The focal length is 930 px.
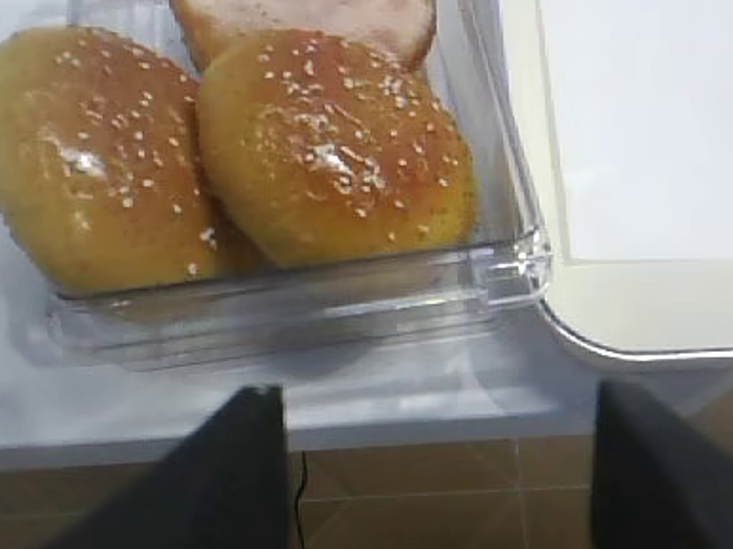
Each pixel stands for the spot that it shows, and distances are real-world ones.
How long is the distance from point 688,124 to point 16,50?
0.212m

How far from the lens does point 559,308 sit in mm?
264

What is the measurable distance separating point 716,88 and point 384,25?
0.121 m

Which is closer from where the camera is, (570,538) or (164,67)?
(164,67)

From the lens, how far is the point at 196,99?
259 mm

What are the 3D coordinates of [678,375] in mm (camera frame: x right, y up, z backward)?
(95, -31, -278)

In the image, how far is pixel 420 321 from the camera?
0.272 meters

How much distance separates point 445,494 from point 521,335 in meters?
0.840

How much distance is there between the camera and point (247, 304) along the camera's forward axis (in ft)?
0.808

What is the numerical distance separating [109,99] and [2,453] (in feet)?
0.356

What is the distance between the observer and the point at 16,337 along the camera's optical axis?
28.9 centimetres

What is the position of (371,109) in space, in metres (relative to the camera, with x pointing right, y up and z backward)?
(0.001, 0.044, -0.248)

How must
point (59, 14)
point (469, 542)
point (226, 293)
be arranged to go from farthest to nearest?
point (469, 542) → point (59, 14) → point (226, 293)

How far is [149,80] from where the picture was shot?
260 mm

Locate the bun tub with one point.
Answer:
(504,221)

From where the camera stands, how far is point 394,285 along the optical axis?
24.5 cm

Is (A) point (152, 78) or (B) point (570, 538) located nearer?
(A) point (152, 78)

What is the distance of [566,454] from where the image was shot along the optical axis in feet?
3.628
